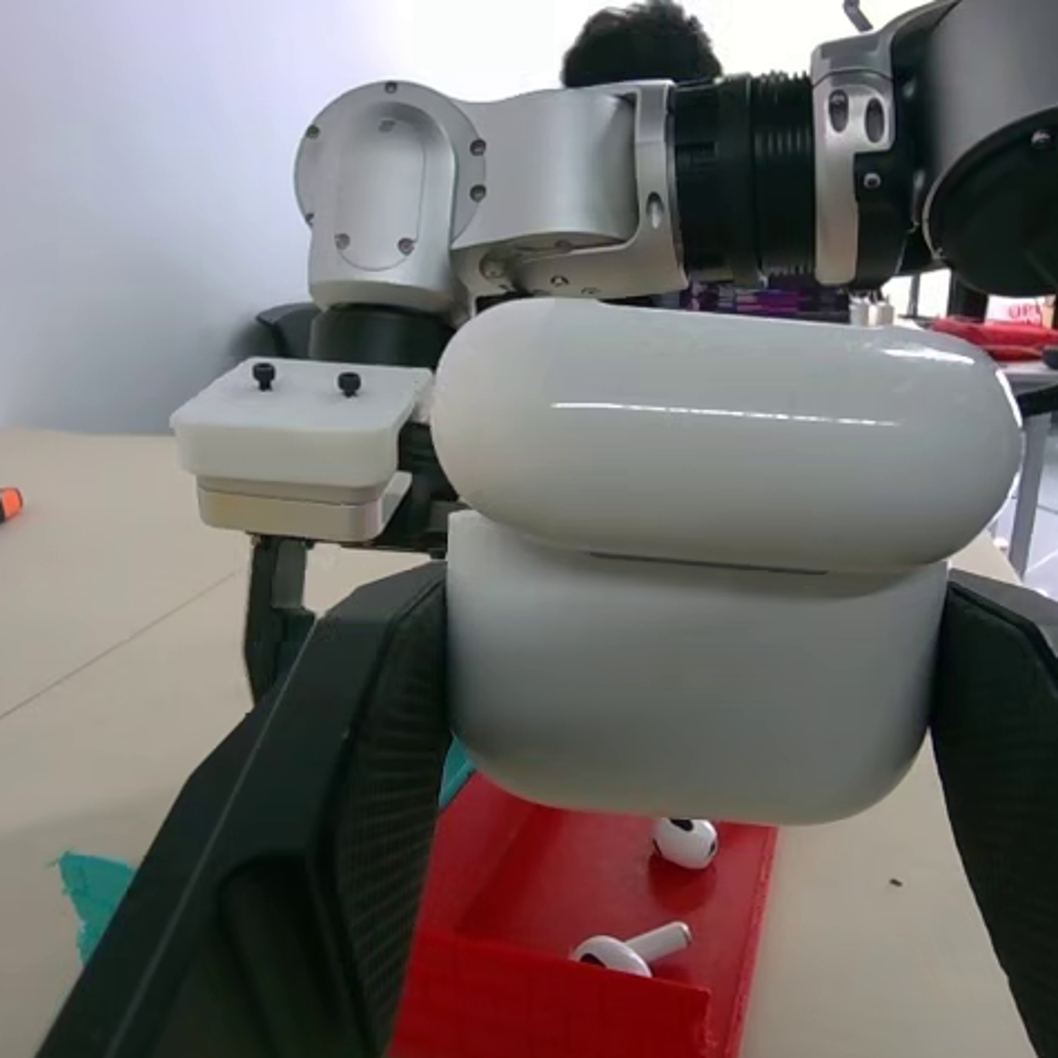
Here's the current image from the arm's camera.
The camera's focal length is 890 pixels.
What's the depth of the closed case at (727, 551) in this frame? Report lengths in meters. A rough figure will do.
0.08
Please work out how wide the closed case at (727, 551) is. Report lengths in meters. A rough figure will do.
0.05
